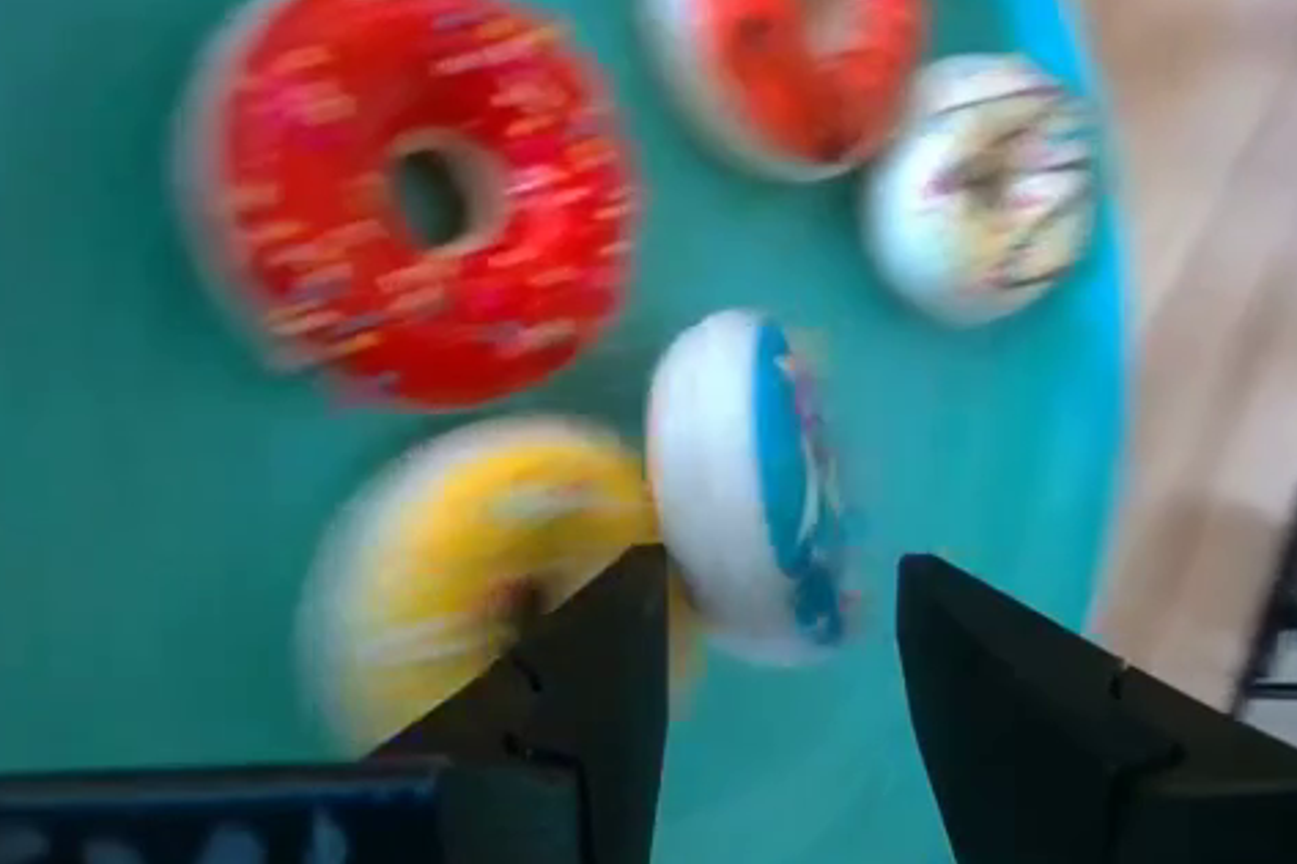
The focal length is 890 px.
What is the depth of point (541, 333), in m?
0.092
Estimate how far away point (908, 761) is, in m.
0.160
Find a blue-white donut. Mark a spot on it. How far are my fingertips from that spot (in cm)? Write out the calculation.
Where the fingertips would meet: at (797, 587), depth ≈ 11.0 cm
Blue-white donut: at (755, 489), depth ≈ 9.2 cm
Ahead = object depth - fingertip depth = 9.2 - 11.0 = -1.8 cm
Right of the fingertips ≈ -0.6 cm
Down from the fingertips ≈ -1.3 cm
Straight-line distance = √(ahead² + right² + down²) = √((-1.8)² + (-0.6)² + (-1.3)²) = 2.3 cm
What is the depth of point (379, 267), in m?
0.083
